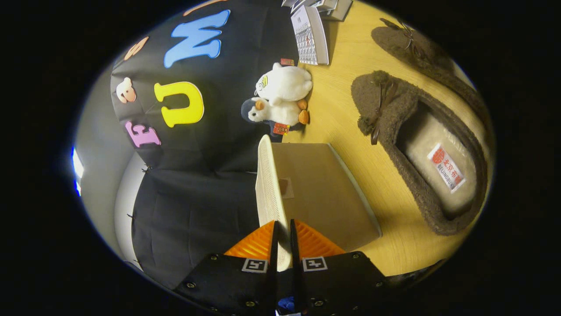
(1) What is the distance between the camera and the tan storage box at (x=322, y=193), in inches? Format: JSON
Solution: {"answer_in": 8.5}
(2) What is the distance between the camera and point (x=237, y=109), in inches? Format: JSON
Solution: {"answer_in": 27.0}
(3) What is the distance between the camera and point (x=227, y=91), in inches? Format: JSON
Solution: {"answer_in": 22.8}
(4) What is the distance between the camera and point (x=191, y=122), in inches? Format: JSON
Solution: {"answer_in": 27.3}
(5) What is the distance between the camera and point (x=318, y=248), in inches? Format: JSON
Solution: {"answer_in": 3.5}
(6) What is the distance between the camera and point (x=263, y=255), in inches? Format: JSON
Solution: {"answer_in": 3.2}
